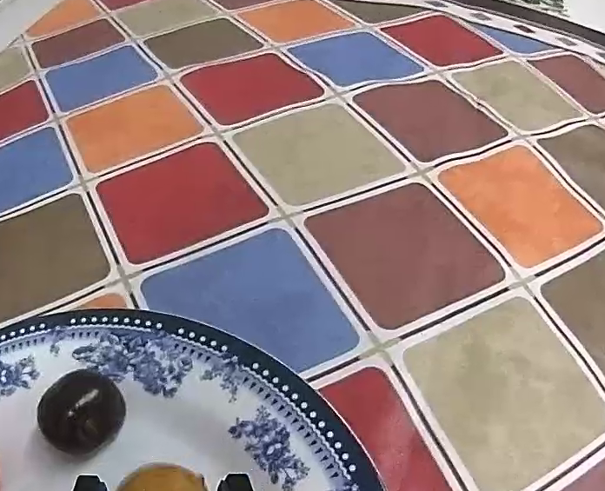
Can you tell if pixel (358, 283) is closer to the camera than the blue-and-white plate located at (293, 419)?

no

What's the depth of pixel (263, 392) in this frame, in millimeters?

172 millimeters

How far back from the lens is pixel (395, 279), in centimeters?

22.1 centimeters

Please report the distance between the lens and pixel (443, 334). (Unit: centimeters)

20.4 centimeters

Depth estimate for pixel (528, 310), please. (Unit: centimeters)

21.3 centimeters

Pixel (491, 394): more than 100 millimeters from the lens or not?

yes

